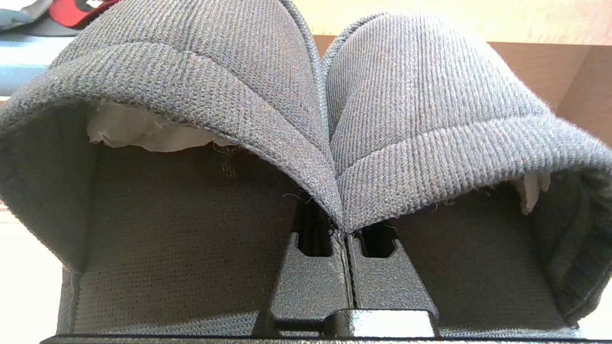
Q: Distance of point (561, 26) from camera < 100 centimetres? (yes/no)
A: yes
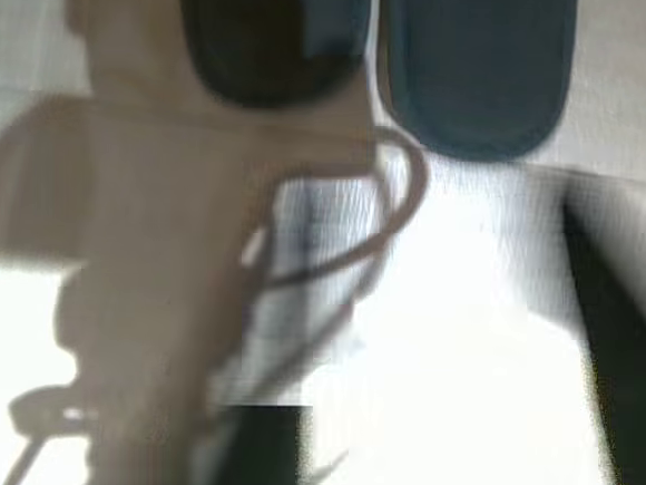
Q: Distance of point (476, 151) from camera < 41 centimetres? (yes/no)
A: yes
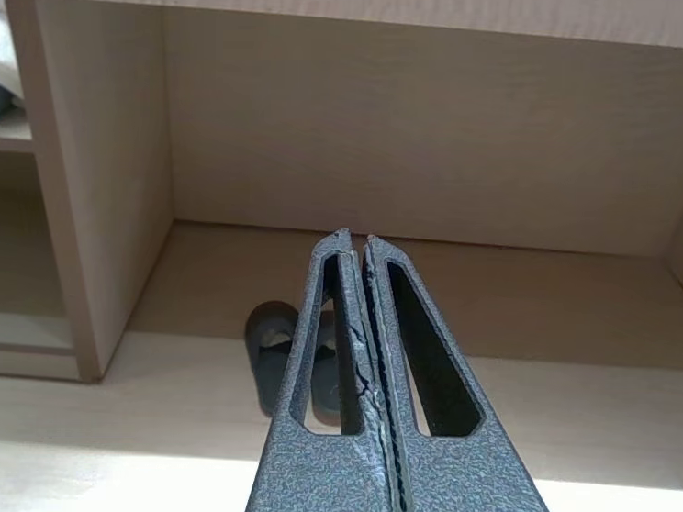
Q: Distance of point (464, 58) from camera < 300 centimetres? (yes/no)
A: yes
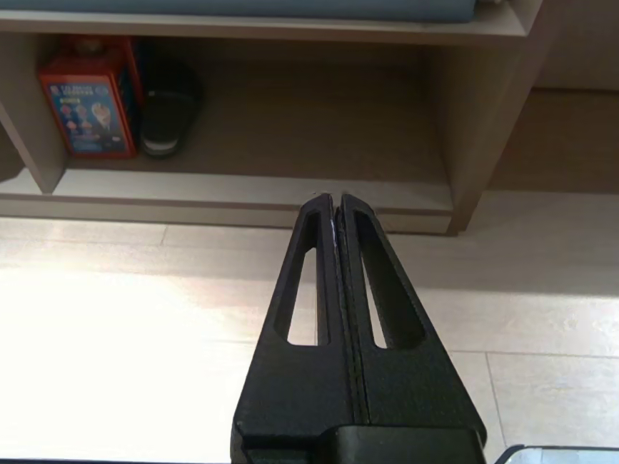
Q: Distance of point (606, 207) from camera < 65 centimetres? (yes/no)
A: no
